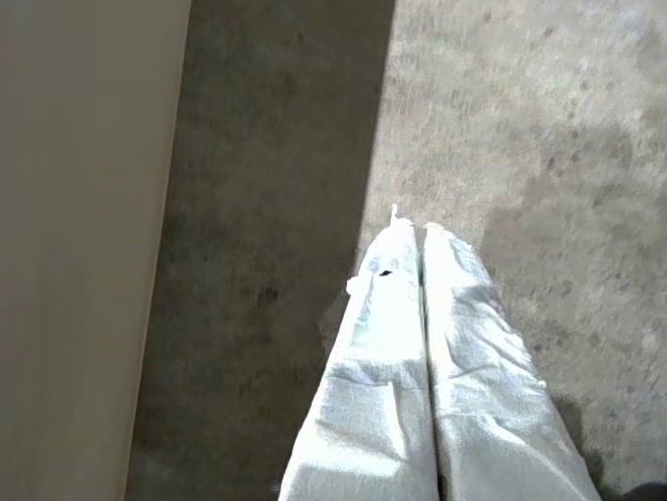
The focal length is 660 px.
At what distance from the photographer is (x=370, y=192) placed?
0.57 meters

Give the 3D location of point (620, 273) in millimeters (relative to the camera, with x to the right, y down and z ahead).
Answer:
(252, 21, 568)

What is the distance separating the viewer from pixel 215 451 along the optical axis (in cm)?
58.0

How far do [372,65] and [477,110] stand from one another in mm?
98

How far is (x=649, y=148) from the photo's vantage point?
1.851 ft

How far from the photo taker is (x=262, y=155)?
571mm

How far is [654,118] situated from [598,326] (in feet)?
0.61

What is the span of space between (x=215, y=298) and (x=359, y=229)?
139mm

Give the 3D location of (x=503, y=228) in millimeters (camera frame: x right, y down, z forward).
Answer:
(147, -19, 569)

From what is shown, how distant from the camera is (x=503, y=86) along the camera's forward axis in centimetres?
56.6

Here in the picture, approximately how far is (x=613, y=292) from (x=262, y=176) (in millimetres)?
322

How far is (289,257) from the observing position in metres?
0.57

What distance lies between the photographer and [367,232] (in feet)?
1.87

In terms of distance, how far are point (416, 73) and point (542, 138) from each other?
0.12 meters

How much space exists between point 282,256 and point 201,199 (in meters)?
0.09

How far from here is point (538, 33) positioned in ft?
1.85

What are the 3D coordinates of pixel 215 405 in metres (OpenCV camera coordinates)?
(-0.104, 0.138, 0.578)

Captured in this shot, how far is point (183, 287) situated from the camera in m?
0.57
